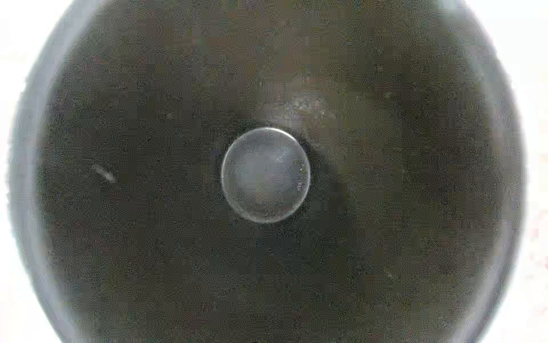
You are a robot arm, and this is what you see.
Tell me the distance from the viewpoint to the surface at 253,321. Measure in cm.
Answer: 6.5cm
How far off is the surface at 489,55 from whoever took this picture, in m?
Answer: 0.044m
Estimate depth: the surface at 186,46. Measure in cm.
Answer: 6.0cm
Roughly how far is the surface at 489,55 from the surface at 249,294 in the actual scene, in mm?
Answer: 89mm
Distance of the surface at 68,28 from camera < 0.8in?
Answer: no
